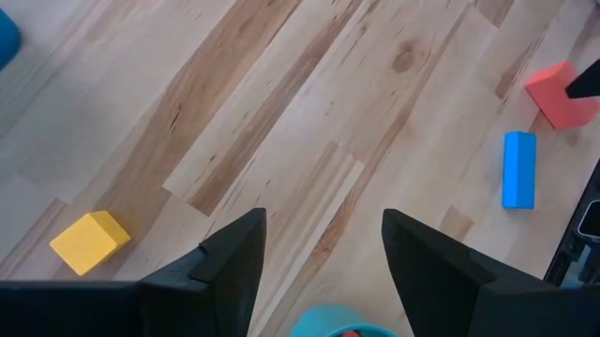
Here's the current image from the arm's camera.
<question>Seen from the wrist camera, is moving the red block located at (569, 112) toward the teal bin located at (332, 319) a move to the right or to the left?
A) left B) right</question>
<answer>A) left</answer>
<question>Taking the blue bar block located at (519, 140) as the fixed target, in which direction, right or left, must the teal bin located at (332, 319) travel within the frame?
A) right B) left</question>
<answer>A) right</answer>
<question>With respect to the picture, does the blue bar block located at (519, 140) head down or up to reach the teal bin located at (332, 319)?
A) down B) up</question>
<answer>A) down</answer>
